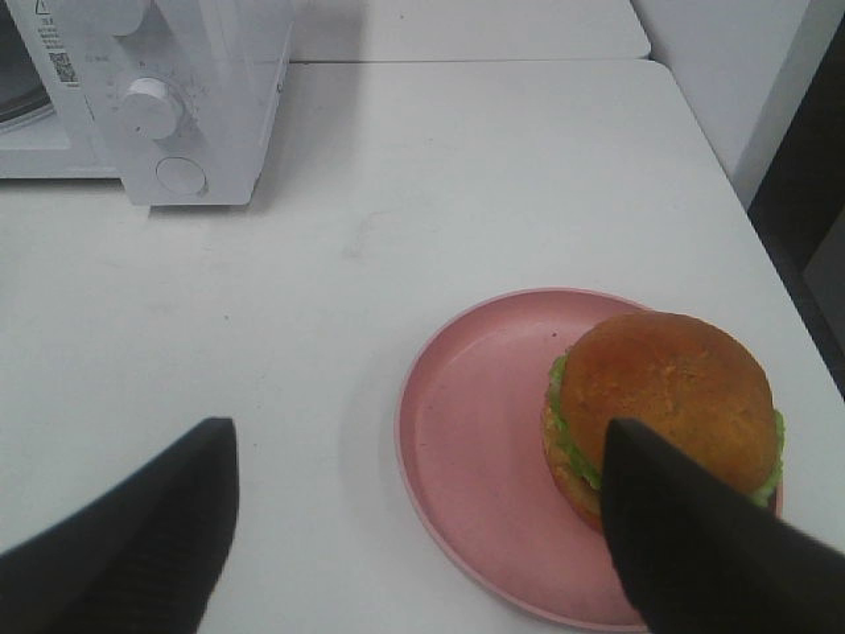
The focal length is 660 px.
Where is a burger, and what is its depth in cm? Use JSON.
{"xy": [667, 370], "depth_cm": 30.3}
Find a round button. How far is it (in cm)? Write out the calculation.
Position in the image: (180, 175)
Endpoints: (157, 176), (205, 176)
Apparent size = 205 - 157 = 48 px
Actual size ~ 3.5 cm
Distance = focal length * actual size / apparent size = 660 * 3.5 / 48 = 48.1 cm
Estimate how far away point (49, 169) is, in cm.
49.7
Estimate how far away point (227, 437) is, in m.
0.110
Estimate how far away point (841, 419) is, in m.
0.407
